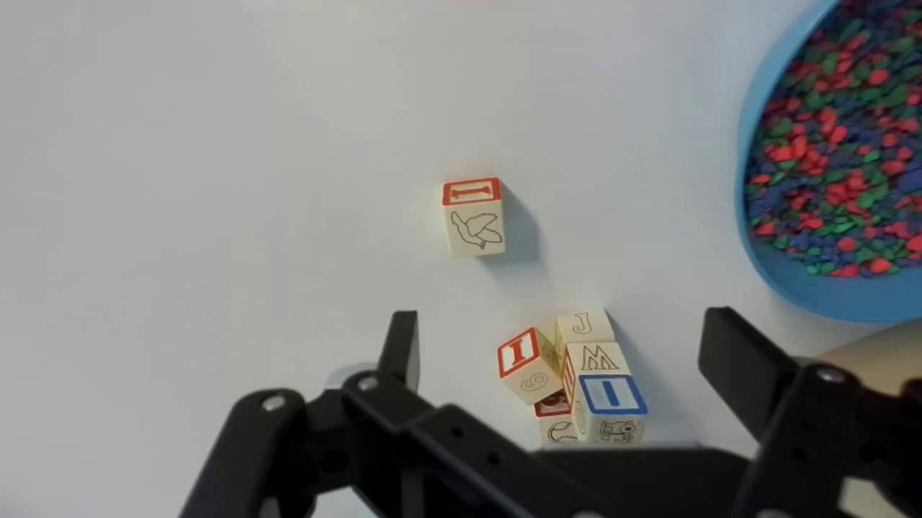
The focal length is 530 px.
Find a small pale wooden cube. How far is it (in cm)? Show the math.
Location: (584, 326)
Endpoints: (554, 339), (608, 319)
Size in pixels = sqrt((608 - 554)^2 + (339 - 319)^2) = 58 px
Actual size ≈ 3.4 cm
Distance from the camera = focal length * actual size / size in pixels = 530 * 3.4 / 58 = 31.1 cm
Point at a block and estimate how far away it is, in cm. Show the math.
Location: (472, 196)
Endpoints: (469, 179), (478, 255)
Size in pixels = sqrt((478 - 469)^2 + (255 - 179)^2) = 77 px
Actual size ≈ 4.0 cm
Distance from the camera = focal length * actual size / size in pixels = 530 * 4.0 / 77 = 27.5 cm
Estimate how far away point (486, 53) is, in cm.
24.8
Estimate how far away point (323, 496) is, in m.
0.421
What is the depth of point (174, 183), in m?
0.281
